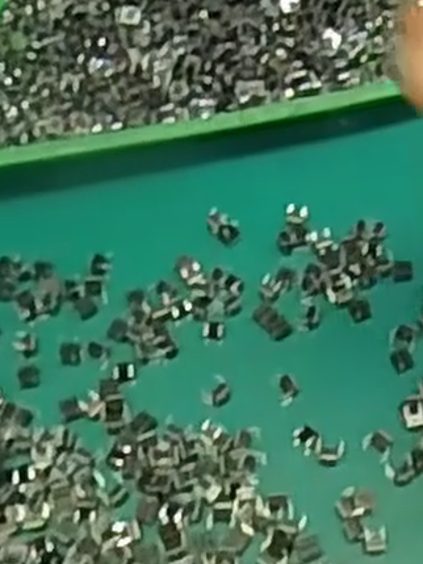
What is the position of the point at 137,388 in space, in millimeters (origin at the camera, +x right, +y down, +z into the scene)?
(-23, 33, 323)

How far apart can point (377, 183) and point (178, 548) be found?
140 millimetres

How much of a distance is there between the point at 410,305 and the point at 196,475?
8.9 cm

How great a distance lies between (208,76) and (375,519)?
16.3cm

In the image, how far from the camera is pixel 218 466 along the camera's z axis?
307 mm

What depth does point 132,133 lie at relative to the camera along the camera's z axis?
352 mm

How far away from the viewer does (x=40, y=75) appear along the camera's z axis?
374mm

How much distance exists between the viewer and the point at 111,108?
0.36 metres

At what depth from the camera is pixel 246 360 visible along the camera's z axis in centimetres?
32.7

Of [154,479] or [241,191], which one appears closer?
[154,479]

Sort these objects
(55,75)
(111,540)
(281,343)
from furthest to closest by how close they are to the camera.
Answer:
1. (55,75)
2. (281,343)
3. (111,540)

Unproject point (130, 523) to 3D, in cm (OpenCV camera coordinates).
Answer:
(-2.3, 7.0, 30.1)

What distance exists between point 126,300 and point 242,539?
0.09 meters

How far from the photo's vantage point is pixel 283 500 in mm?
302

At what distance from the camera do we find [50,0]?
0.39m

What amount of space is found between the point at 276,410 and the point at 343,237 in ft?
0.22

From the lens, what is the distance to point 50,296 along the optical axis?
34.2 centimetres

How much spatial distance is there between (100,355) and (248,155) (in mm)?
86

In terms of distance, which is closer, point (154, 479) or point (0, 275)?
point (154, 479)

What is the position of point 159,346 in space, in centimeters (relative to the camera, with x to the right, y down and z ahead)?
(-1.6, 2.1, 33.1)

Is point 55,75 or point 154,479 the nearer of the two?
point 154,479

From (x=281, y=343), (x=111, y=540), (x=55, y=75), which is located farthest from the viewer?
(x=55, y=75)

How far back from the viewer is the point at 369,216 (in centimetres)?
34.7
